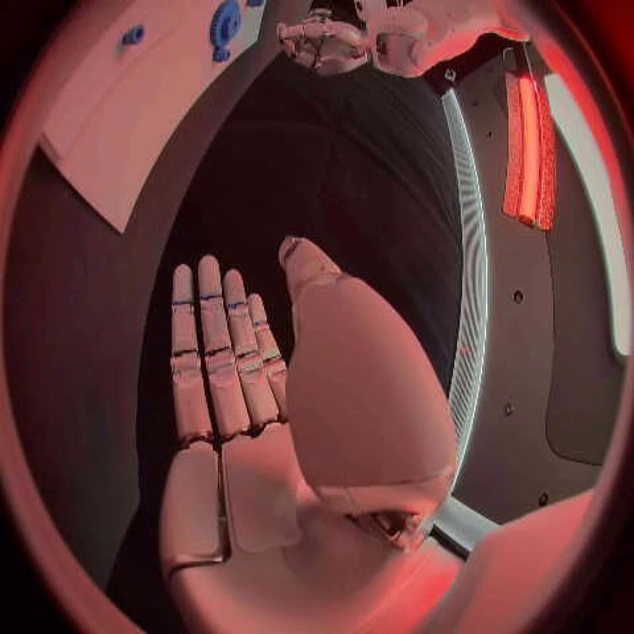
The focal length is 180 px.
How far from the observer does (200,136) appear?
0.688 feet
